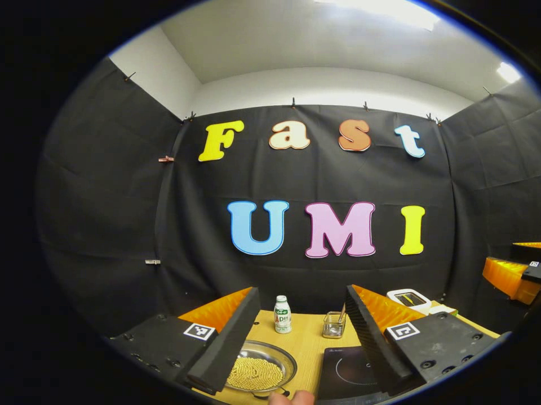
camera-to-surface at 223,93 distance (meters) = 1.32
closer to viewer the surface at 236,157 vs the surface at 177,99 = surface at 236,157
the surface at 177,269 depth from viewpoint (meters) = 0.94
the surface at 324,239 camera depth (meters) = 0.83
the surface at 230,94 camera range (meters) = 1.30
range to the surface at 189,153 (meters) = 1.12
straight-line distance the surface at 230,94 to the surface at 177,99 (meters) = 0.52
